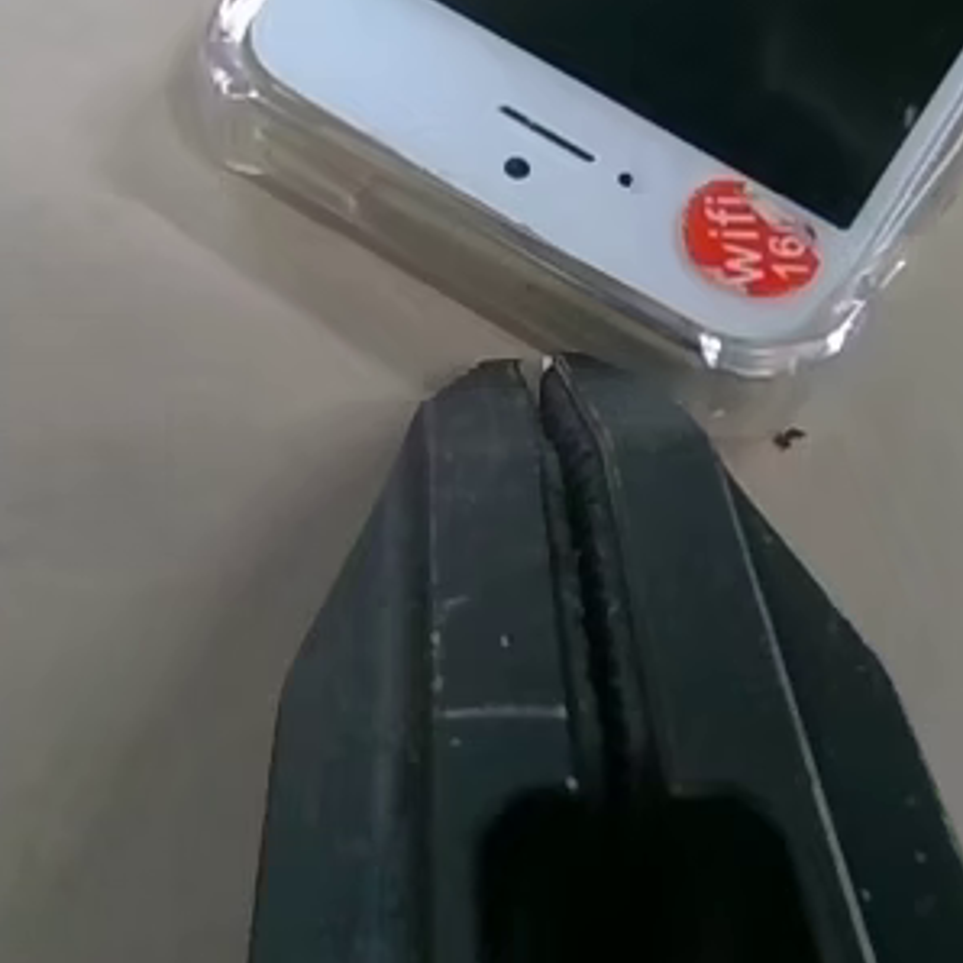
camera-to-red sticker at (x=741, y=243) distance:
4.1 inches
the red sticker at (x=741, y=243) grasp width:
0.5 inches
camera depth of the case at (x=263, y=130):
4.4 inches
